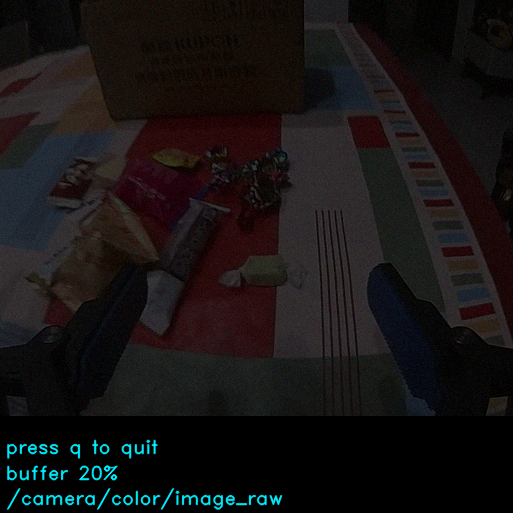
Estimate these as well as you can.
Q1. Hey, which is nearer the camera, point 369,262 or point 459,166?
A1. point 369,262

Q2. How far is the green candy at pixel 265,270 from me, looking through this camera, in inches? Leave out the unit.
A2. 8.1

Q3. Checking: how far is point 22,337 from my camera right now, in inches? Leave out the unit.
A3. 7.1

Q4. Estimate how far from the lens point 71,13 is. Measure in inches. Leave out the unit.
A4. 54.1

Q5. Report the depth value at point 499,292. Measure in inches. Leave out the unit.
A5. 7.1

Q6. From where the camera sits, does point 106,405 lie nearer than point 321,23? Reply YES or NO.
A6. YES

